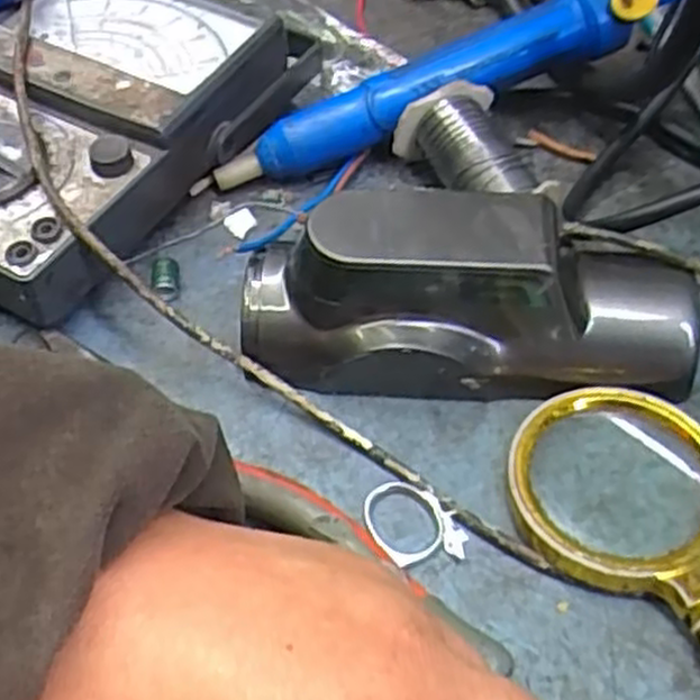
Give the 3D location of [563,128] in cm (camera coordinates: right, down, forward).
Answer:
(9.5, -9.9, 39.3)

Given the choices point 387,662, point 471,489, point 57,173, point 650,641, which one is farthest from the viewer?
point 57,173

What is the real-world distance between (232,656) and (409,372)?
14.5 cm

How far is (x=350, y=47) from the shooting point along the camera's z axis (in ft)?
1.372

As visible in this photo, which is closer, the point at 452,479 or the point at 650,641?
the point at 650,641

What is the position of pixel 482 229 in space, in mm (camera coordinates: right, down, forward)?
(43, -39, 289)

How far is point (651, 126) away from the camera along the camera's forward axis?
37.5 cm

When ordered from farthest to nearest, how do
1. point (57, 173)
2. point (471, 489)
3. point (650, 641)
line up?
1. point (57, 173)
2. point (471, 489)
3. point (650, 641)

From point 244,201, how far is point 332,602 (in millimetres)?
214

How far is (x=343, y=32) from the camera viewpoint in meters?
0.418

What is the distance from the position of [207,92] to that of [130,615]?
0.743ft

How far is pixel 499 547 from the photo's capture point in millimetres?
279

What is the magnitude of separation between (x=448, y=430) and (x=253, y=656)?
0.139m

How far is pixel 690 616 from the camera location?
253 mm

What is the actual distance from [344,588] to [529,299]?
4.81 inches

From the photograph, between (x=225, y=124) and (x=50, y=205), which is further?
(x=225, y=124)

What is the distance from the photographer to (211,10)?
1.258 feet

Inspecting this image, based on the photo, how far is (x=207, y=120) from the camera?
0.352 m

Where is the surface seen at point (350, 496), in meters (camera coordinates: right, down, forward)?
(0.000, 0.048, 0.292)

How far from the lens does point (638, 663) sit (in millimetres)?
258

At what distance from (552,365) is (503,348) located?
1.9 cm

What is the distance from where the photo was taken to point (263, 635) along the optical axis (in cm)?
18.8

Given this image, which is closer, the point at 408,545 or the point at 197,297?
the point at 408,545
